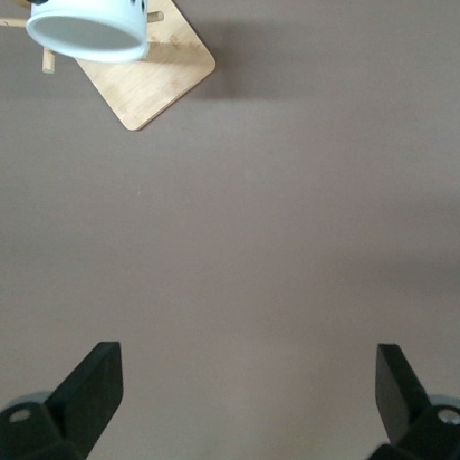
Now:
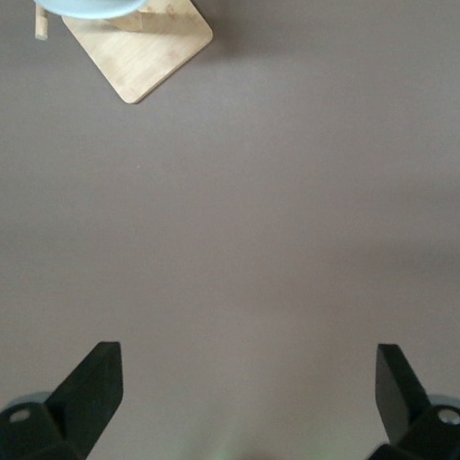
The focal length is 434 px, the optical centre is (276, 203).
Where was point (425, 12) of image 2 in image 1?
[425, 46]
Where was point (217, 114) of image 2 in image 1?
[218, 142]
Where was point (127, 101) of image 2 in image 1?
[129, 128]
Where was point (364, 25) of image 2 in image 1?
[365, 57]
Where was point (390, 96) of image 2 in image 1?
[390, 126]
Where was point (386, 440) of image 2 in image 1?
on the gripper
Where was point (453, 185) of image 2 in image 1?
[453, 215]
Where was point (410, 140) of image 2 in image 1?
[410, 169]
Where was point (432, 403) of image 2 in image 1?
on the gripper
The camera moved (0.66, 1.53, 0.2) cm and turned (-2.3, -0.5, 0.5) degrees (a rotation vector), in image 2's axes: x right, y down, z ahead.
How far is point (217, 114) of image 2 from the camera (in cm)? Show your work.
Same point in image 1: (218, 142)
Lens distortion: small
Without the rotation = (218, 142) rotated by (2.3, 0.5, -0.5) degrees = (221, 125)
Parallax in y = 125 - 114 = 11 px
Pixels from centre = 125 - 203 = -78 px
Depth = (focal length * move down - pixels from centre * move ahead) / parallax = (434 * 1.53 - (-78) * 0.2) / 11 = (664.02 - (-15.6)) / 11 = 679.62 / 11 = 61.8 cm
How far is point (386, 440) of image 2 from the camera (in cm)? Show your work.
Same point in image 1: it moves with the camera, so can't triangulate
Depth by eye ≈ 66.7 cm
